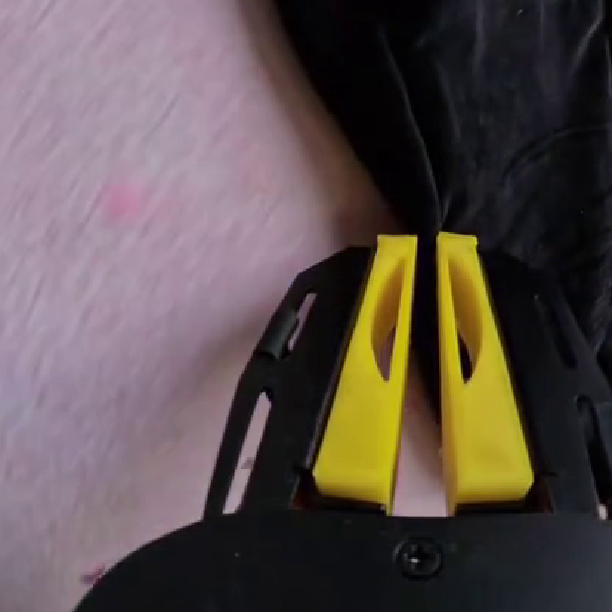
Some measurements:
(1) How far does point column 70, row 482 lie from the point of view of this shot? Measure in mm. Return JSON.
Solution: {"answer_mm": 178}
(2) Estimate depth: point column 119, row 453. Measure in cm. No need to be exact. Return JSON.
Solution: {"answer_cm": 19}
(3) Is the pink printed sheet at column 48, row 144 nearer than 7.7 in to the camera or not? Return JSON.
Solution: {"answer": true}
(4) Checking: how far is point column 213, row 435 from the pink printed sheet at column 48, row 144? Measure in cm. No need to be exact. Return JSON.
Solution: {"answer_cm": 15}
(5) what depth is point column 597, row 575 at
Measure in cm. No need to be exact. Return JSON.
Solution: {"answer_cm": 4}
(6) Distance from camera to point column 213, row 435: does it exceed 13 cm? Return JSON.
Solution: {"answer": true}
